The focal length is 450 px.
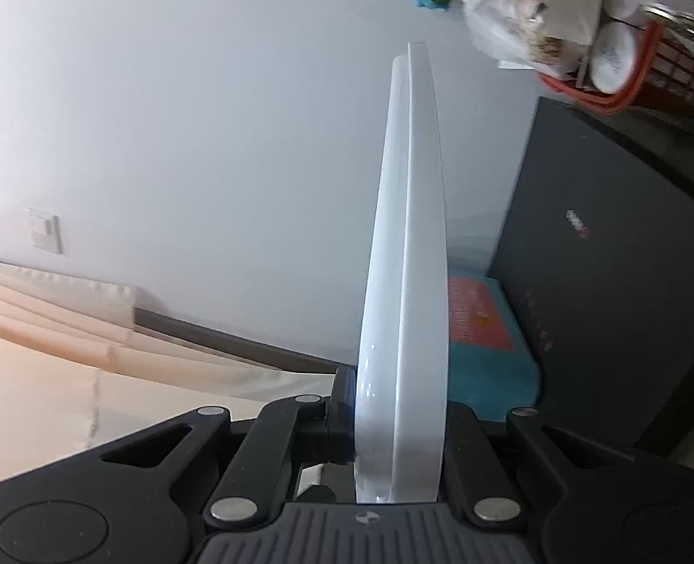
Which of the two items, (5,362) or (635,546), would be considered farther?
(5,362)

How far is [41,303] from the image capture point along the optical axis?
2.376 feet

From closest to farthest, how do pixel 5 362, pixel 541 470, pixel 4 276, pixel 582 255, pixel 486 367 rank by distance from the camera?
pixel 541 470 < pixel 582 255 < pixel 486 367 < pixel 5 362 < pixel 4 276

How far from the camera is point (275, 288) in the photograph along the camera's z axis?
2.358 feet

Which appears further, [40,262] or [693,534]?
[40,262]

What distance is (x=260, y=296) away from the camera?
73.3 cm

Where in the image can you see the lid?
(409, 257)

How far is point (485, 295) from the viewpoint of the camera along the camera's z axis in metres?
0.52

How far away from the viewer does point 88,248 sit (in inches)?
28.86

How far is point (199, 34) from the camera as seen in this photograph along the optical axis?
49.9 cm

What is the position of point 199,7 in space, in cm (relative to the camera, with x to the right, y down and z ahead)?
(-19.4, -35.1, 47.6)

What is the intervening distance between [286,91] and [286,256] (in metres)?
0.25

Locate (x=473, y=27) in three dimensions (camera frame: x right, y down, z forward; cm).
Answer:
(12.9, -26.6, 40.0)

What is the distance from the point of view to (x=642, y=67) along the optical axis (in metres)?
0.20

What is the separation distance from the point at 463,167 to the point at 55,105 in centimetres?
64.4

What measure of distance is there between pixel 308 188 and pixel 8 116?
58.0 cm

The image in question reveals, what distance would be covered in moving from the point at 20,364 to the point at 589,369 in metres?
0.80

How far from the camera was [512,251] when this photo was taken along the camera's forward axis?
532 mm
